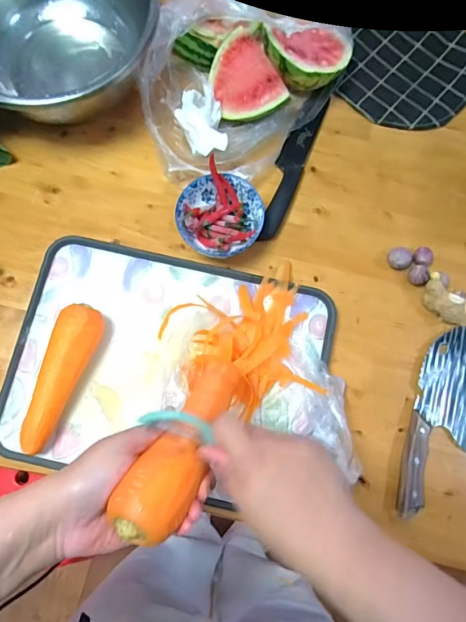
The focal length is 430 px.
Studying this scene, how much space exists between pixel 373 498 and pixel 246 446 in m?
0.282

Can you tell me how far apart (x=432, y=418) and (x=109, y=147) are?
0.568m

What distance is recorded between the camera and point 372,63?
64.1cm

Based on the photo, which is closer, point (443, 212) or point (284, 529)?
point (284, 529)

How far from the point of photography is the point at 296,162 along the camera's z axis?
23.88 inches

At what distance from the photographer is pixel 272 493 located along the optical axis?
1.023 feet

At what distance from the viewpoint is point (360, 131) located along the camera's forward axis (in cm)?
62.4

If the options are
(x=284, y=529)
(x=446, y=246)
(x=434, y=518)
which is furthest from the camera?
(x=446, y=246)

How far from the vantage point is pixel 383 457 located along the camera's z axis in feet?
1.749

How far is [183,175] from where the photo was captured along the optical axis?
600mm

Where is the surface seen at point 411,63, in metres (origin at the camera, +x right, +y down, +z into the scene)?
(0.267, -0.368, 0.642)

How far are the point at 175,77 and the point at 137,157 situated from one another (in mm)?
129

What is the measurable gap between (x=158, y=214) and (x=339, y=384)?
331 millimetres

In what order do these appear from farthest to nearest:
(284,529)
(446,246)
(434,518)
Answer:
(446,246) → (434,518) → (284,529)

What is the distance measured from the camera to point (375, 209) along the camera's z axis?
0.599m

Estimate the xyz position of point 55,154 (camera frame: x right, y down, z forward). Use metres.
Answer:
(-0.252, -0.222, 0.611)

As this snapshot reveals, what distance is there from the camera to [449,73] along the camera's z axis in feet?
2.074

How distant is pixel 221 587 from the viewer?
2.825 ft

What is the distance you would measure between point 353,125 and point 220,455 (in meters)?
0.513

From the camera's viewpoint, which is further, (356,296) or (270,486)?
(356,296)

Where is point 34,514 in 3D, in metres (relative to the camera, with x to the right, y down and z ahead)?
(-0.140, 0.144, 0.305)

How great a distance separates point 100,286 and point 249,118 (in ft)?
0.989
